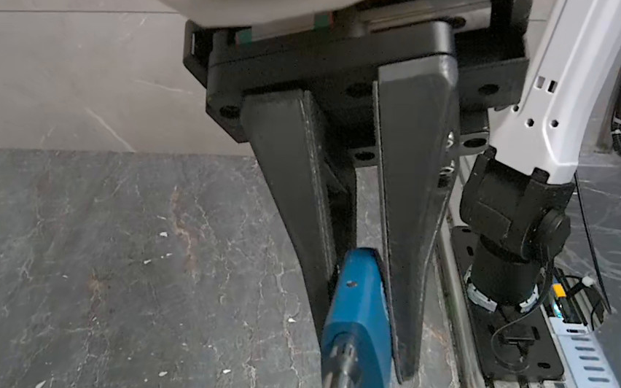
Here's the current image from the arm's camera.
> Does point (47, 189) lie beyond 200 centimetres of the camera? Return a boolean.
False
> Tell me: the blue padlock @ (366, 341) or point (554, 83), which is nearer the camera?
The blue padlock @ (366, 341).
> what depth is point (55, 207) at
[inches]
25.4 inches.
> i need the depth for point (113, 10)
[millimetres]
716 millimetres.
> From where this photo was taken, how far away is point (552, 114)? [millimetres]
383 millimetres.
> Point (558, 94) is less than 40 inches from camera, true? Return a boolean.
True
